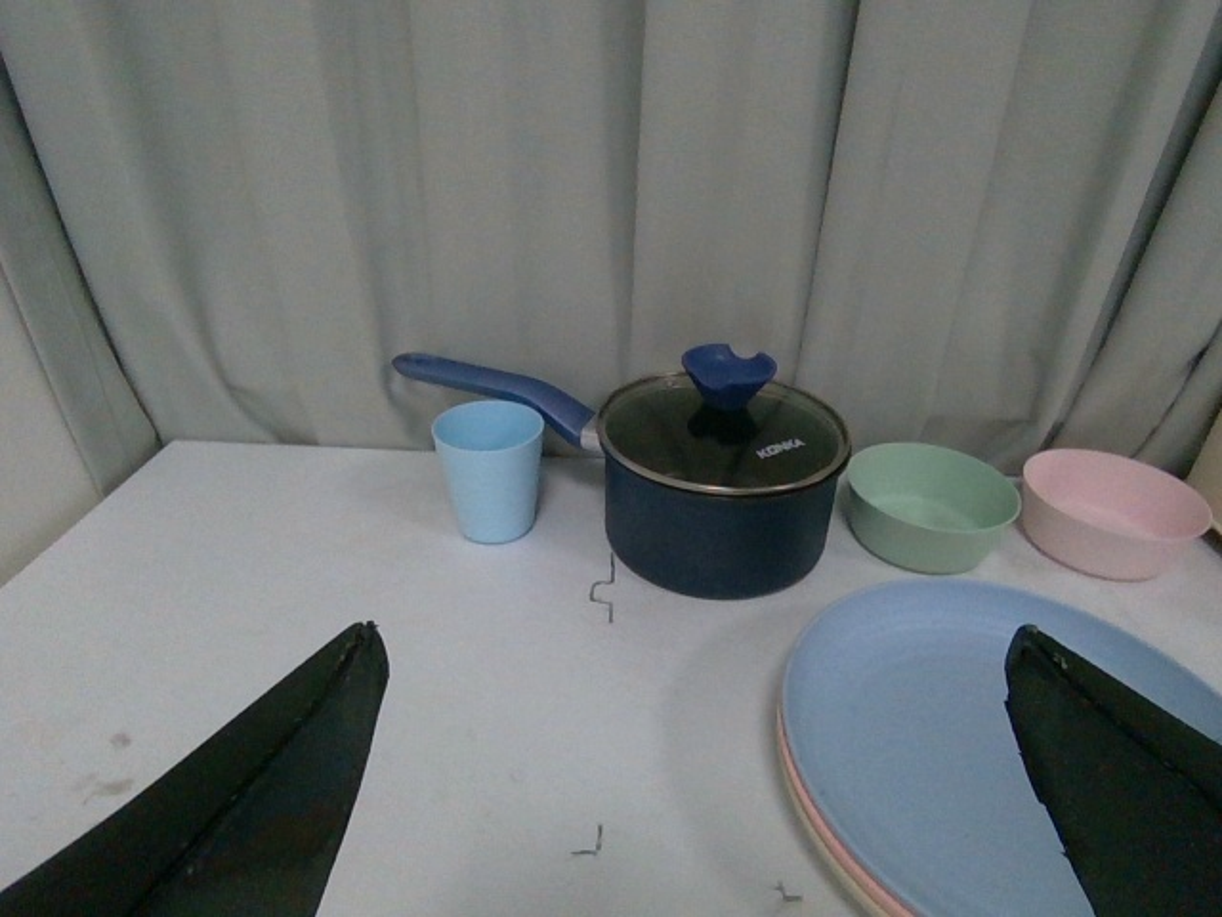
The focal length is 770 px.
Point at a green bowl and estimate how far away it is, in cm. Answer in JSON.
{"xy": [930, 507], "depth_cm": 59.2}
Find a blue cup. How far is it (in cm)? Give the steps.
Location: (499, 501)
Edge pixels: (487, 402), (487, 543)
Size in pixels = 543 - 402 = 141 px
Physical size ≈ 10.2 cm
Distance = focal length · physical size / size in pixels = 770 · 10.2 / 141 = 55.7 cm
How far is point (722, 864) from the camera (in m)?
0.34
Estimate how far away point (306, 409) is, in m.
0.64
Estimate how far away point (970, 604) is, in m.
0.46
